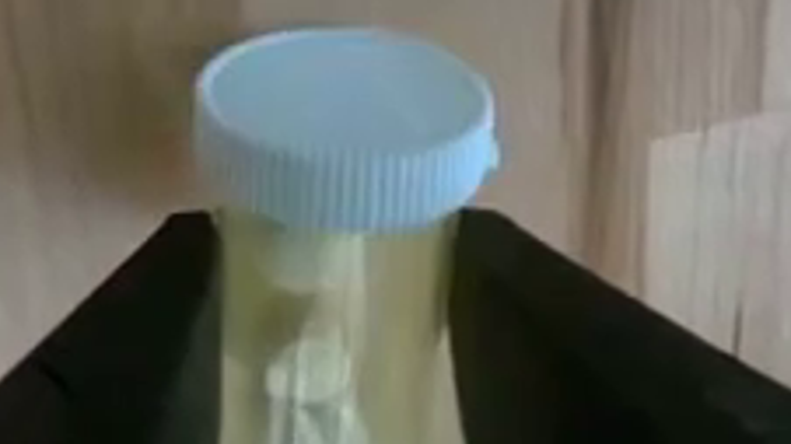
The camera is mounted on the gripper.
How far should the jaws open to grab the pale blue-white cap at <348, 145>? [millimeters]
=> 24 millimeters
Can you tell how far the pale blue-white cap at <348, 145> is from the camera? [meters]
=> 0.090 meters
